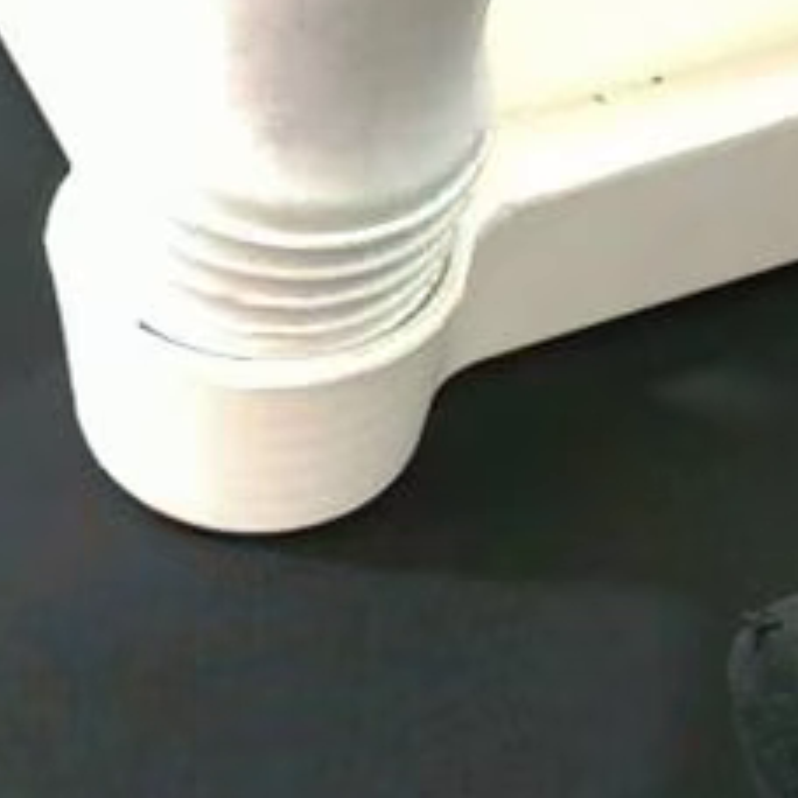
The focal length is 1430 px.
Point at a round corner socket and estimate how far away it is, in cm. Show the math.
Pixel: (260, 446)
Edges: (68, 340), (427, 402)
Span in pixels = √((427 − 68)² + (402 − 340)²) = 364 px
Physical span ≈ 4.7 cm
Depth = focal length × physical span / span in pixels = 1430 × 4.7 / 364 = 18.5 cm
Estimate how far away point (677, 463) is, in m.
0.218
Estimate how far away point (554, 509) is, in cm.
21.3
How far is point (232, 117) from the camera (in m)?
0.142
